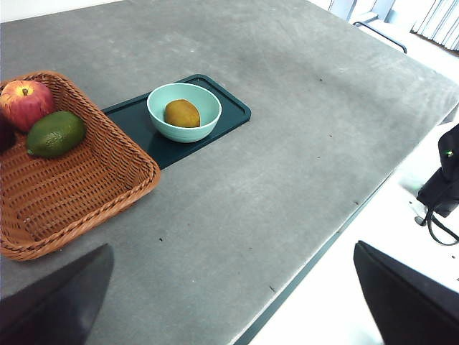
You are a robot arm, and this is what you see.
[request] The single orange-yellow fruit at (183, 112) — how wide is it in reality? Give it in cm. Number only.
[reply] 5.8
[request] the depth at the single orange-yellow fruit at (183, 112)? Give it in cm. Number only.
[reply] 53.5
